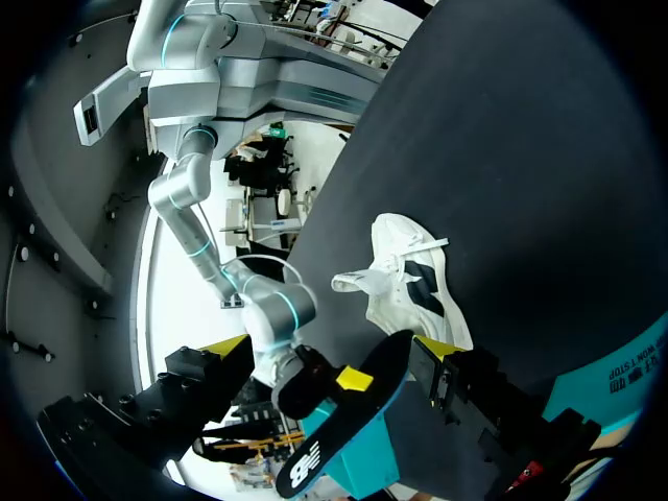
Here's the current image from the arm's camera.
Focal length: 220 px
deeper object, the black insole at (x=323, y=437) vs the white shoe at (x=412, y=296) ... The white shoe.
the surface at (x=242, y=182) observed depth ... 117.7 in.
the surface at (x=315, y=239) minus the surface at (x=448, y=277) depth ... 18.9 in.
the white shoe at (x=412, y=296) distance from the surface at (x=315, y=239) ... 21.7 in.
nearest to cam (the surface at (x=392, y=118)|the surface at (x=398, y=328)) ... The surface at (x=398, y=328).
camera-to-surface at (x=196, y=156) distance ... 19.2 in.
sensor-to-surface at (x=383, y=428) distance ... 16.8 in.
